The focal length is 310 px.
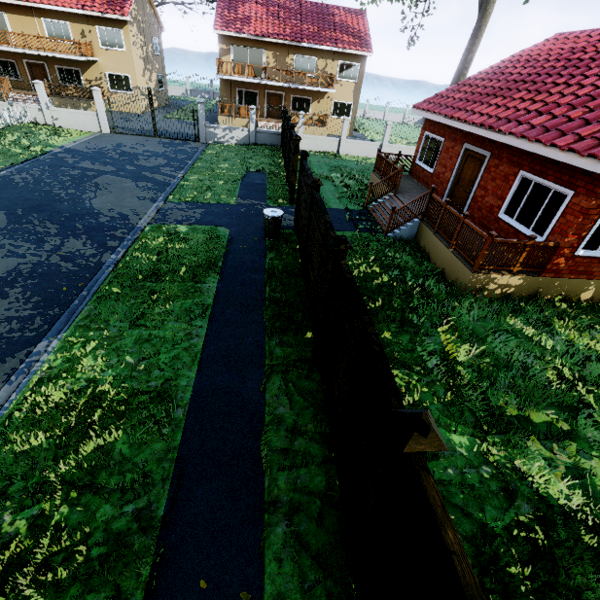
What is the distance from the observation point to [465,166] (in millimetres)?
11843

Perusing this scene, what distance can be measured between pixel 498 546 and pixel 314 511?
7.49 ft

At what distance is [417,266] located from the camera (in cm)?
947

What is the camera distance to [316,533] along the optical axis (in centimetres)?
387

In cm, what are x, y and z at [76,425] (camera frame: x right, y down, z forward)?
(-341, 191, 473)

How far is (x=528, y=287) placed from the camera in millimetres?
8597

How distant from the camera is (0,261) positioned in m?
8.00

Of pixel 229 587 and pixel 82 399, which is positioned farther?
pixel 82 399

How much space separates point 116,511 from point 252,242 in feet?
25.3

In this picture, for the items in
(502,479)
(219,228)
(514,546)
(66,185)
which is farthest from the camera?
(66,185)

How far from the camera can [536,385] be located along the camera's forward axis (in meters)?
6.17

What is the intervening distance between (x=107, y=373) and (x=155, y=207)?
8.25 m

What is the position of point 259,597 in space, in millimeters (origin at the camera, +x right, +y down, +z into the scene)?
(-445, 3225, 3362)

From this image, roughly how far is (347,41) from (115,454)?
113 feet

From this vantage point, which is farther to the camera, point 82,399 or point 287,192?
point 287,192

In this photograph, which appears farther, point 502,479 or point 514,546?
point 502,479

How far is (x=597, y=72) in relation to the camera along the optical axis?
30.2 ft

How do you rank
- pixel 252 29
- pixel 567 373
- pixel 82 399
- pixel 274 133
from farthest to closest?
pixel 252 29 → pixel 274 133 → pixel 567 373 → pixel 82 399

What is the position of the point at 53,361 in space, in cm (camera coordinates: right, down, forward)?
(-452, 112, 571)

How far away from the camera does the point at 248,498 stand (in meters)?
4.12

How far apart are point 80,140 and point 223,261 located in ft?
55.5

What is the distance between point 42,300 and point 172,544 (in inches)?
242

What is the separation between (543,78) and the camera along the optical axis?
10515mm
